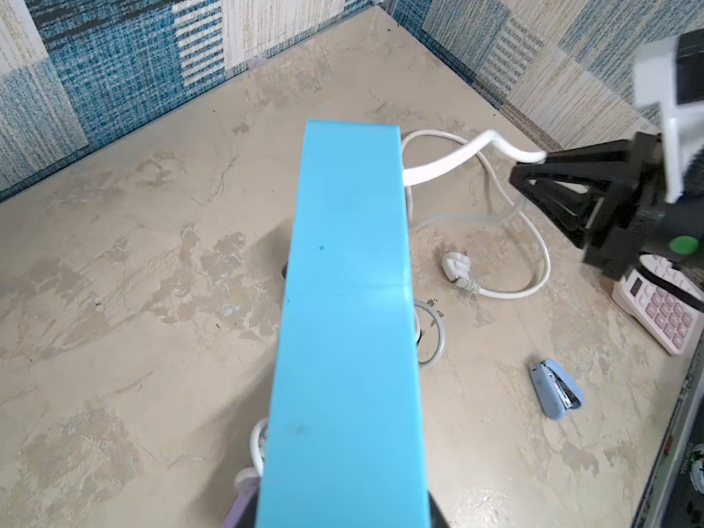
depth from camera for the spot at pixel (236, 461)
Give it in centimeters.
I'd estimate 36.9 centimeters.
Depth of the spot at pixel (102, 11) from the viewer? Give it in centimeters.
That's 39.4 centimeters.
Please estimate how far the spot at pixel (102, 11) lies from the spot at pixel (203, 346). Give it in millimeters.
roughly 320 millimeters
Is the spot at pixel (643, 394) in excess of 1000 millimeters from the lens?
no
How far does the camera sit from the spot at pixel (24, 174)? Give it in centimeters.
About 42.6 centimeters.
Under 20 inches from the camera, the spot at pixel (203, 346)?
yes
